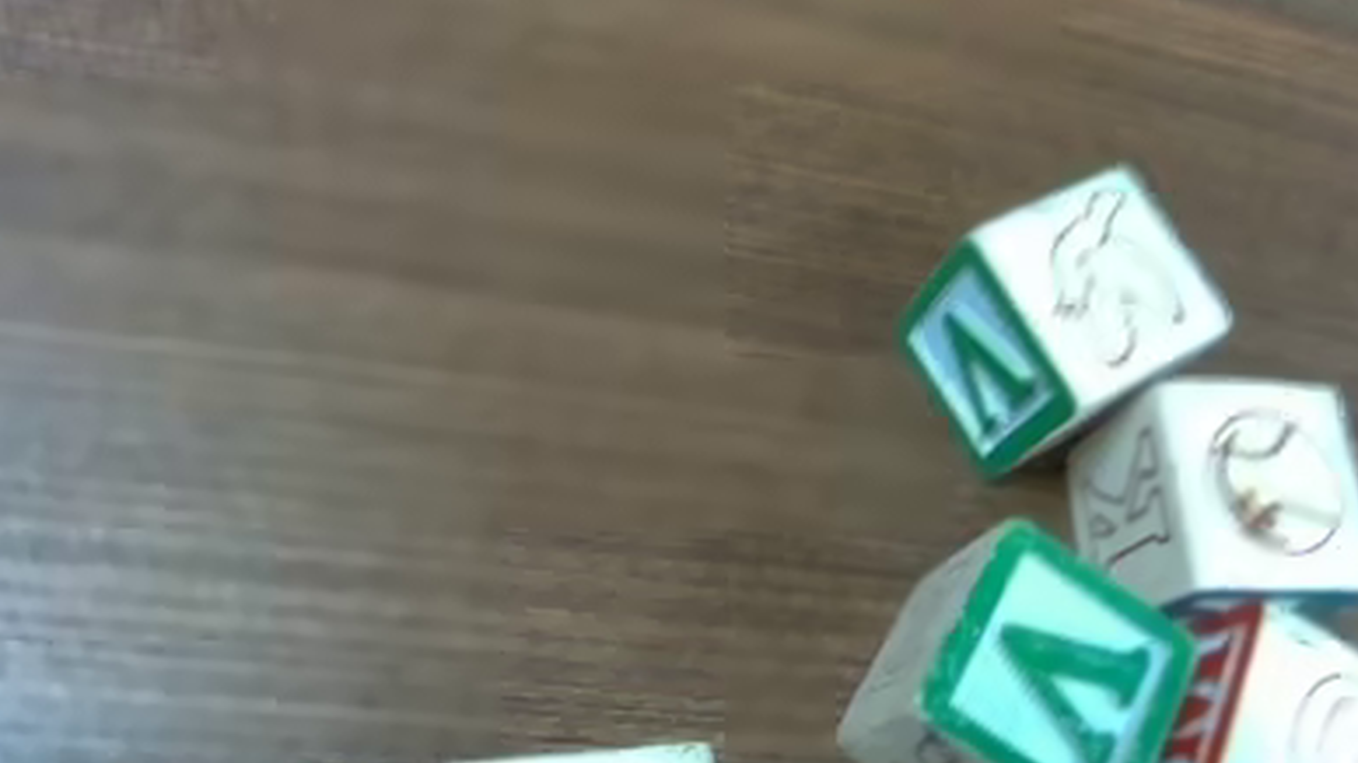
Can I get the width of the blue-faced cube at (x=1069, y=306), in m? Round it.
0.04 m
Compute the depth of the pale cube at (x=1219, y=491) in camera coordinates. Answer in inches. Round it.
6 in
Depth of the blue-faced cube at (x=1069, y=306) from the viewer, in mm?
159 mm
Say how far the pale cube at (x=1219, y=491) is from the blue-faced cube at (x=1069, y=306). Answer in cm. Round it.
3 cm
